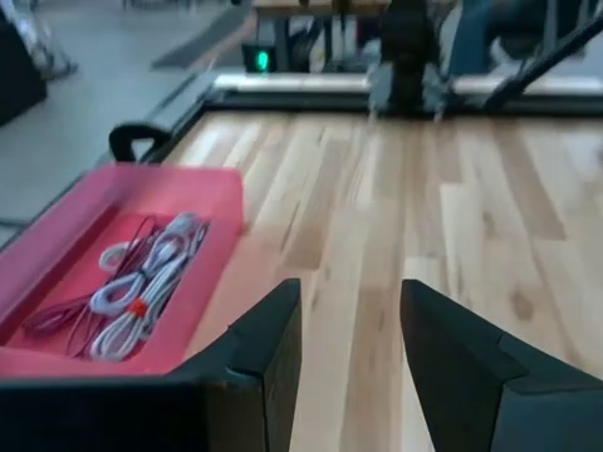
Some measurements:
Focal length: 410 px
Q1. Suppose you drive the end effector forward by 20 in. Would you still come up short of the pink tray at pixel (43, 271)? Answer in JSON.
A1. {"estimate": false}

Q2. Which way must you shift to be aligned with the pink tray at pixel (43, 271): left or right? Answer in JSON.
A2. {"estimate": "left"}

